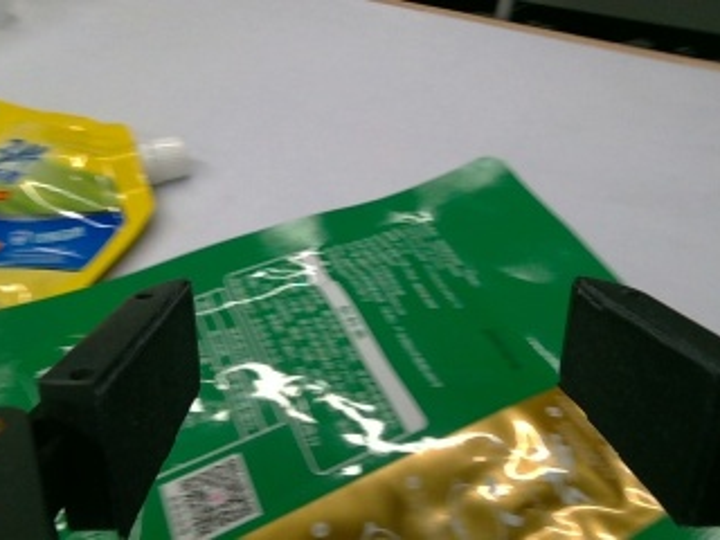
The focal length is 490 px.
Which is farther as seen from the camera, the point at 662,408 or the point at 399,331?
the point at 399,331

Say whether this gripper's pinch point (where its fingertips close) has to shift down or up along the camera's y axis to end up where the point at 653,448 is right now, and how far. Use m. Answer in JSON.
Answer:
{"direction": "down", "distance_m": 0.019}

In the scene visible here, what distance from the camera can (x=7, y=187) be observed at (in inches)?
8.31

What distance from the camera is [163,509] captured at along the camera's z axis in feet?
0.41

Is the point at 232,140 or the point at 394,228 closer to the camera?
the point at 394,228

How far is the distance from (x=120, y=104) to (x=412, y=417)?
259 mm

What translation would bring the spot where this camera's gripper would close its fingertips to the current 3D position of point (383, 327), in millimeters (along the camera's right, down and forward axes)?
(5, 11, 57)

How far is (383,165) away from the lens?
252 millimetres

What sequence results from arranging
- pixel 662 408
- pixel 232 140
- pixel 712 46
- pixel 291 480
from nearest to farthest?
pixel 662 408 → pixel 291 480 → pixel 232 140 → pixel 712 46

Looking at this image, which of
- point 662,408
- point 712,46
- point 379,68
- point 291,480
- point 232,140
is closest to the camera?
point 662,408

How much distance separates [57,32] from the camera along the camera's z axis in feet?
1.17

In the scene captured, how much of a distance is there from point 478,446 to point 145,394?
102mm

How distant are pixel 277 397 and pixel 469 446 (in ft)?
0.19

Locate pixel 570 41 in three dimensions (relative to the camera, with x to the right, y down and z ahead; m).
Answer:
(0.148, -0.161, 0.350)

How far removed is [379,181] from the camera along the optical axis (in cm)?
24.3

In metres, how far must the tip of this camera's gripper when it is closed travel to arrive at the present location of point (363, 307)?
0.06

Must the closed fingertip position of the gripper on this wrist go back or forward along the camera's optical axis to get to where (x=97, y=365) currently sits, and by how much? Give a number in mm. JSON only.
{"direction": "back", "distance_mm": 48}

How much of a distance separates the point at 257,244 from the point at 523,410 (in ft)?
0.38

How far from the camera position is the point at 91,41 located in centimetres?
34.6

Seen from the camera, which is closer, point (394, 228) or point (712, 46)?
point (394, 228)

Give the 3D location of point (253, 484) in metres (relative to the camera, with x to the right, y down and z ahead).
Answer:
(-0.029, 0.059, 0.131)

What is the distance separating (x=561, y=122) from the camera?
0.28 meters

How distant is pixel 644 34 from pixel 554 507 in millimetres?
2055

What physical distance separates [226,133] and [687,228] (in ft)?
0.77

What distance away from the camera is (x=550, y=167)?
252 mm

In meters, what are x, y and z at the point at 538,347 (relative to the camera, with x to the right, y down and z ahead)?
(0.061, 0.027, 0.170)

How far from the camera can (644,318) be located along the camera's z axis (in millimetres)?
81
